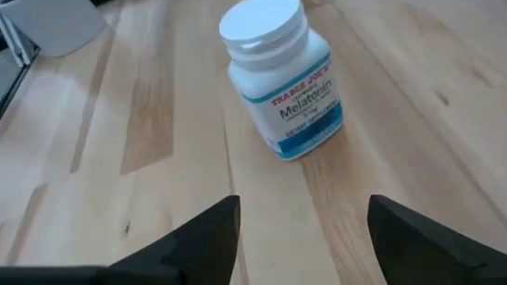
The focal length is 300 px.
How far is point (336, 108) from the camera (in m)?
0.18
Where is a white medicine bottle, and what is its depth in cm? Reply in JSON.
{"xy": [279, 77], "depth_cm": 14.1}
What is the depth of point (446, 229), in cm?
7.6
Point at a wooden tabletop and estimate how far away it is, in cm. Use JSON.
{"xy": [460, 109], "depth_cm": 17.2}
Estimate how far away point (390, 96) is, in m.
0.19
